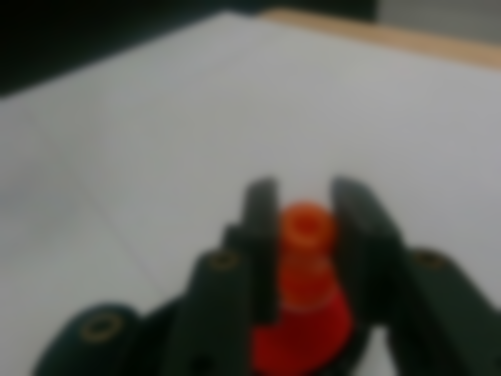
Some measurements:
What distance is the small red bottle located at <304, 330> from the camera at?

12.8 cm

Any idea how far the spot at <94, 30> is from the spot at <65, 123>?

22.6 cm

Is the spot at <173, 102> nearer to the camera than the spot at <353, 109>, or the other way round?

the spot at <353, 109>

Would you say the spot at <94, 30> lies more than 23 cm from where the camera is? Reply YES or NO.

YES

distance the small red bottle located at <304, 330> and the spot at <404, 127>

16.4 cm

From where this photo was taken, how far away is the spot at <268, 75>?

32.2 cm

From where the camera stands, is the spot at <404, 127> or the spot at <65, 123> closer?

the spot at <404, 127>

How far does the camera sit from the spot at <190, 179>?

22.8 cm

